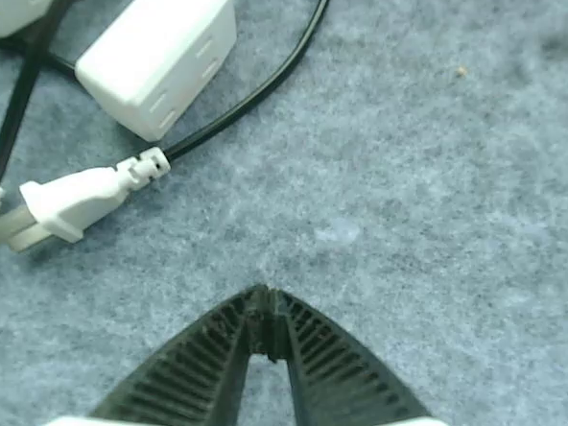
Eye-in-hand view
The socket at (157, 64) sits 12.0 cm from the camera.
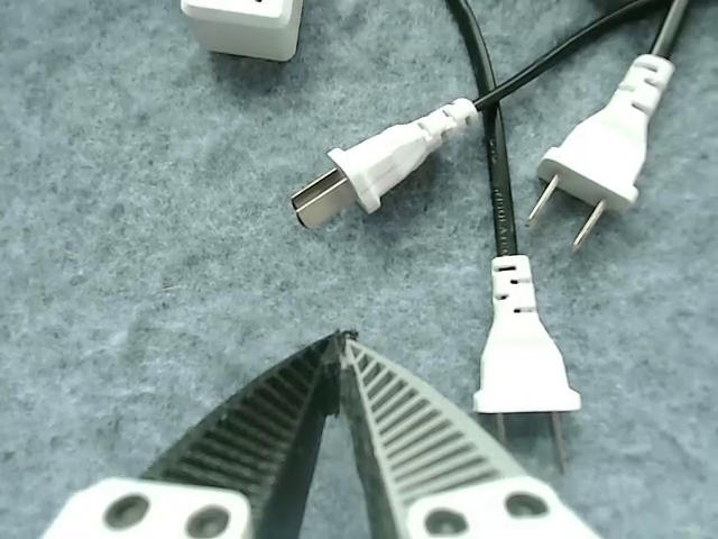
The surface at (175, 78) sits 15.7 cm from the camera.
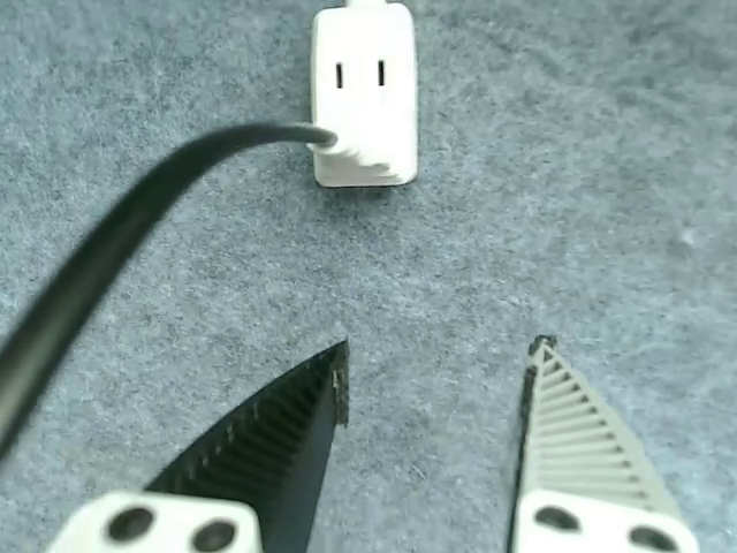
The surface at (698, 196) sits 15.5 cm from the camera.
